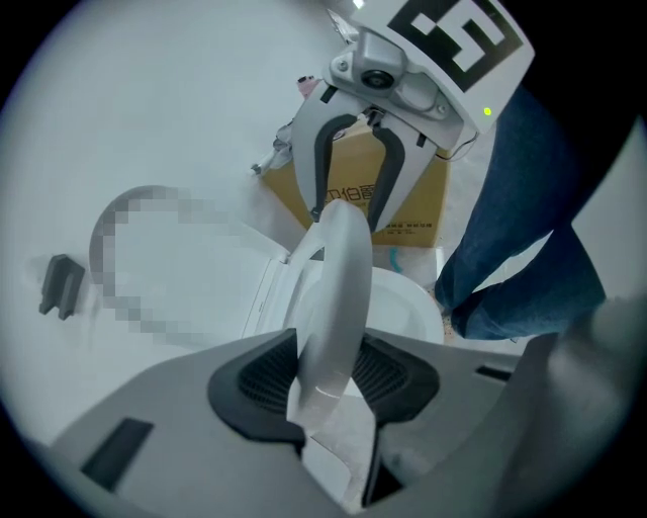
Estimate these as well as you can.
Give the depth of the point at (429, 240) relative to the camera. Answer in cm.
70.7
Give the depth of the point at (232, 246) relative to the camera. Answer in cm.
43.7
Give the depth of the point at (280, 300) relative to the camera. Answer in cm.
48.1
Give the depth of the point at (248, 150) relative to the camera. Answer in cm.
63.6
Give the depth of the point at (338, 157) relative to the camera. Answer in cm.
49.4
